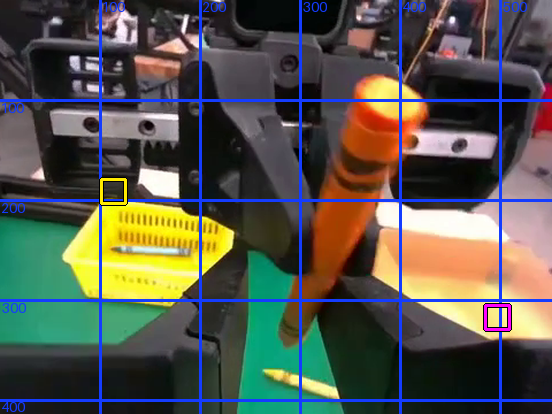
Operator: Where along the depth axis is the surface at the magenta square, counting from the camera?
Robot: 45.0 cm
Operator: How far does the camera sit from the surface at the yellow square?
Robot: 14.9 cm
